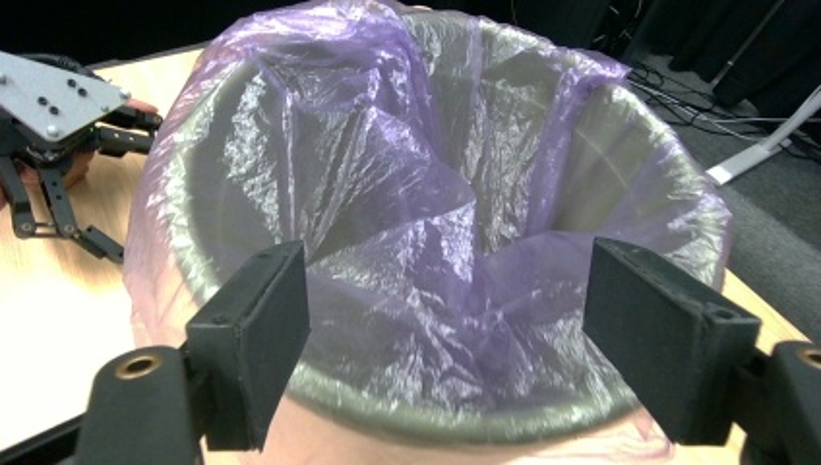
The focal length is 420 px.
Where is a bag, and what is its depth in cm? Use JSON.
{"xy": [436, 223], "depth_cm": 18.3}
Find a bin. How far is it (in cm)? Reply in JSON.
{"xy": [426, 411], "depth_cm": 11.7}
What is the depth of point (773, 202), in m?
1.436
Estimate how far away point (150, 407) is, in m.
0.053
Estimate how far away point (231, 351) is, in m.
0.063
